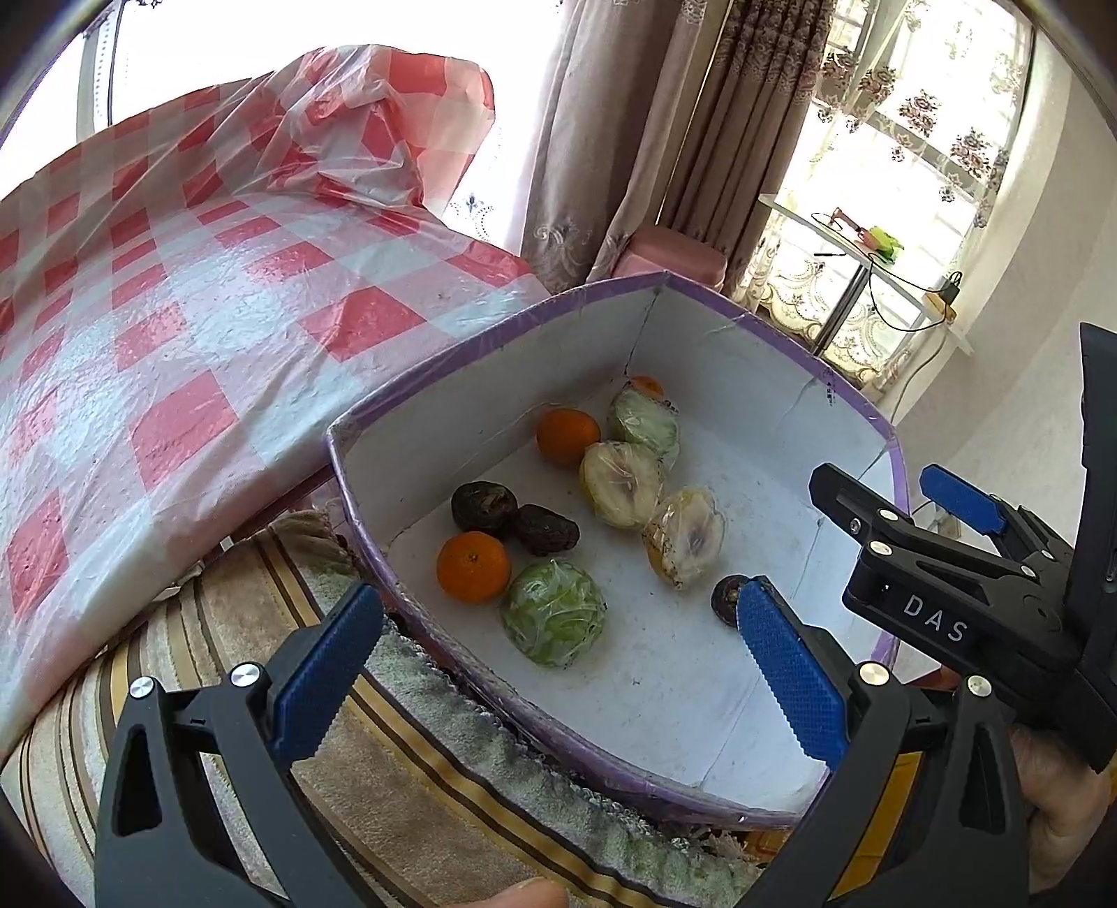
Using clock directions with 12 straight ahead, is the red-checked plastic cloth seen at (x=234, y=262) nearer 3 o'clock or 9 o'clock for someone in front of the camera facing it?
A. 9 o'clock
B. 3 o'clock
B.

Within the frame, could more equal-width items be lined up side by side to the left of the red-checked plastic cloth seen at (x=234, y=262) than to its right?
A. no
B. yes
A.

